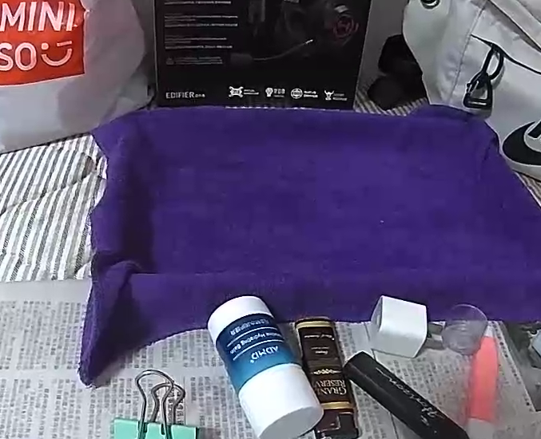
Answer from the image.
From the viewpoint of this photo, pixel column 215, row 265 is 32.4 cm away.
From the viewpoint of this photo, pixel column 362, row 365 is 26.0 cm away.
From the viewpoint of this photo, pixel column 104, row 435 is 22.5 cm away.
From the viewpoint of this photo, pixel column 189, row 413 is 24.2 cm away.
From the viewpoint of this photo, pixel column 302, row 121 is 43.5 cm away.
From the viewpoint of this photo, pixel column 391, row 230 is 36.7 cm away.
